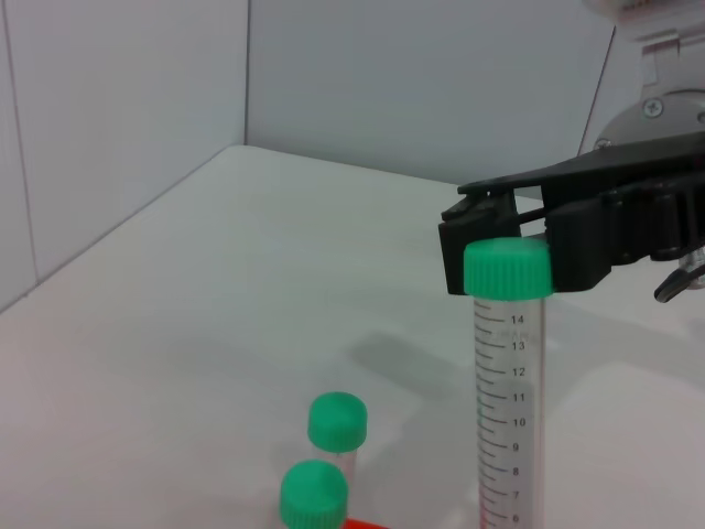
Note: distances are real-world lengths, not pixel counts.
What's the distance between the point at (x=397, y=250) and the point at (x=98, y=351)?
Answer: About 26.7 centimeters.
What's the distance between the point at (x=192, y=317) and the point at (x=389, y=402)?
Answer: About 15.0 centimeters.
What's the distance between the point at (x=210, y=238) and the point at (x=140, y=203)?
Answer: About 7.2 centimeters.
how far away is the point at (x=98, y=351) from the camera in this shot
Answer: About 42.2 centimeters.
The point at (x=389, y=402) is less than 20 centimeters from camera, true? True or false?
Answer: False.
